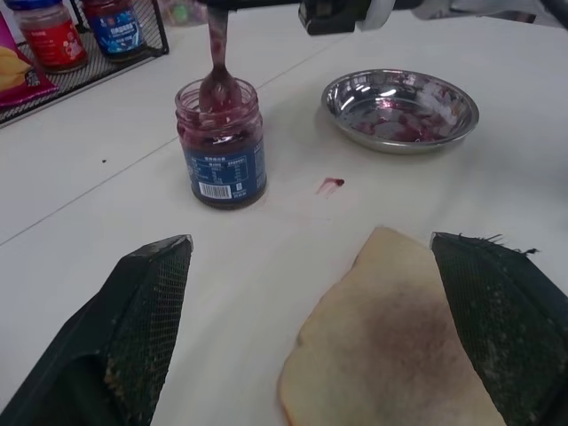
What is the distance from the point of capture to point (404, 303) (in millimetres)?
197

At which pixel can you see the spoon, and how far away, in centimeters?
(215, 72), 21.8 centimeters

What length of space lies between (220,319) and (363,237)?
110 mm

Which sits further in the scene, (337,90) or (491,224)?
(337,90)

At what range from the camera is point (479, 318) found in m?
0.078

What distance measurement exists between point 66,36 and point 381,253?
443 mm

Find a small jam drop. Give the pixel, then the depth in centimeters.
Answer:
(339,183), 28.7 centimeters

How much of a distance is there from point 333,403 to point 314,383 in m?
0.012

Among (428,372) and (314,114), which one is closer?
(428,372)

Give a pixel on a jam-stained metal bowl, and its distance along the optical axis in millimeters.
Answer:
(399, 106), 359 millimeters

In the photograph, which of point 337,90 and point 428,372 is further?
point 337,90

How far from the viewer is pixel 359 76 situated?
36.6cm

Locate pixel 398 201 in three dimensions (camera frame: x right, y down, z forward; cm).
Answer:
(8.9, -1.2, 27.0)

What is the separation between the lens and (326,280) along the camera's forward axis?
223 mm

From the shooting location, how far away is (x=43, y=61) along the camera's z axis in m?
0.425

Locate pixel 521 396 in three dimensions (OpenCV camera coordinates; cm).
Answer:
(4.5, 3.3, 6.6)

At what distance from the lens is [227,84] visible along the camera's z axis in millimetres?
221

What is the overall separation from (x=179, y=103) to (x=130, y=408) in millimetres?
187

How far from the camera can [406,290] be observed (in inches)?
7.96

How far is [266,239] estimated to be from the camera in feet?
0.809
